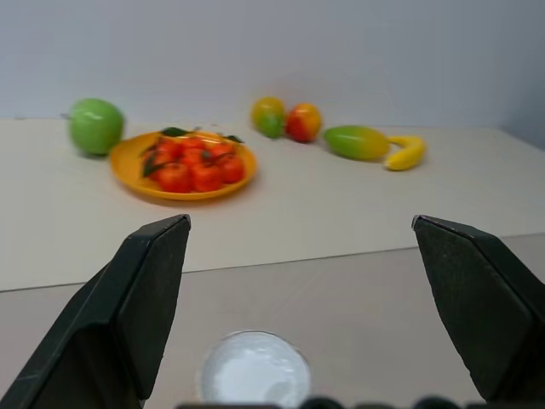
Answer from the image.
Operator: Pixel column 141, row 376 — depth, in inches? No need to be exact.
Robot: 3 in
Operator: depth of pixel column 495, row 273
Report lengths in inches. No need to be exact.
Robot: 3 in
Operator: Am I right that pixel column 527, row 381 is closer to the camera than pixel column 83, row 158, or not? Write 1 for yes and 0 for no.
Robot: 1
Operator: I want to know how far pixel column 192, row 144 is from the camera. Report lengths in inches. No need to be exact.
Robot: 18 in
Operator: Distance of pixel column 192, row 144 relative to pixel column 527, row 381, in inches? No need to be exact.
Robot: 17 in
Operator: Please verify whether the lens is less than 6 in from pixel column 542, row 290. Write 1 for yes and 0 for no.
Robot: 1
